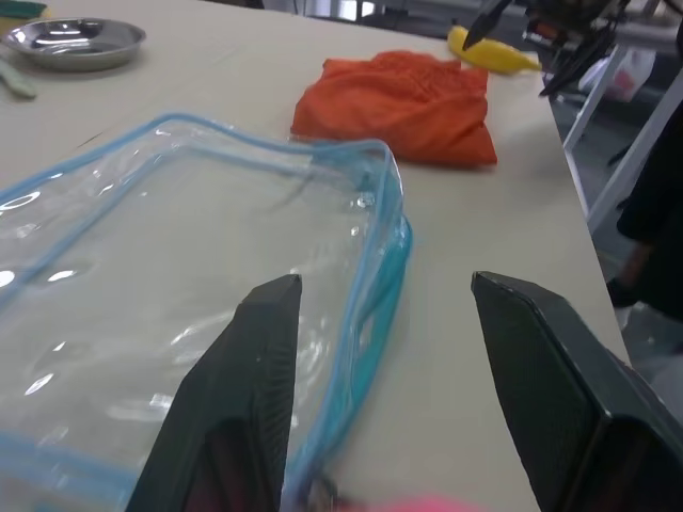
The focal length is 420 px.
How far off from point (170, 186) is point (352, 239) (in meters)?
0.14

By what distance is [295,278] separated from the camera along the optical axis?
0.10 m

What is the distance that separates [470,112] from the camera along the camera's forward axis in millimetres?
381

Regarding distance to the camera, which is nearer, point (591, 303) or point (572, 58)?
point (591, 303)

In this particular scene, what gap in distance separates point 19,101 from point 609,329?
1.697 ft

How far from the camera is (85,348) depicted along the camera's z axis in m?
0.20

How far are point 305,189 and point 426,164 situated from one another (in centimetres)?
11.5

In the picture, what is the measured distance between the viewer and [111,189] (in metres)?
0.29

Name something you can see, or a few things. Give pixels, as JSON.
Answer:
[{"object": "pouch", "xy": [192, 244]}]

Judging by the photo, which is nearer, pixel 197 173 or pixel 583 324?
pixel 583 324

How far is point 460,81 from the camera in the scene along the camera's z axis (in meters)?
0.44

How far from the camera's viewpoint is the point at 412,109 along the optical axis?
383mm

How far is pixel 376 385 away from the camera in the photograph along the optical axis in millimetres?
195

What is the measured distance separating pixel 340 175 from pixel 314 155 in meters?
0.03

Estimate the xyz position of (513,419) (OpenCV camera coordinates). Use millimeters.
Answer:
(32, 30, 78)

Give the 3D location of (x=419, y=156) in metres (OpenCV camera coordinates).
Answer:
(0.068, -0.088, 0.367)

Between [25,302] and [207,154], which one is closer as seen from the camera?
[25,302]

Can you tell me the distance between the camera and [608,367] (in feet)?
0.20
